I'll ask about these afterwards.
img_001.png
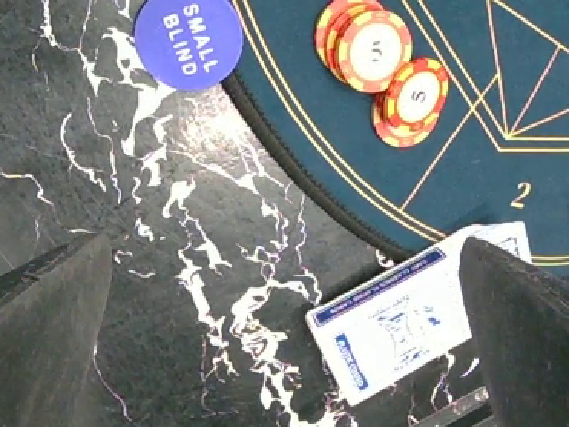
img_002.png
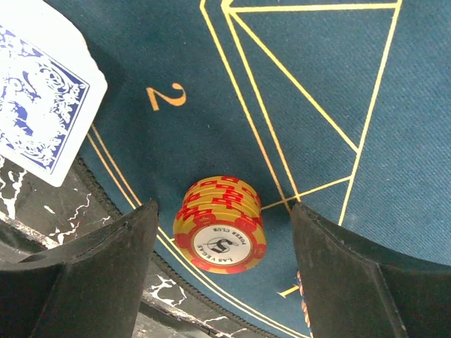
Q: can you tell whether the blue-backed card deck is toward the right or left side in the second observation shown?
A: left
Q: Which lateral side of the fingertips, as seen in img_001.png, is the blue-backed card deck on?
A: right
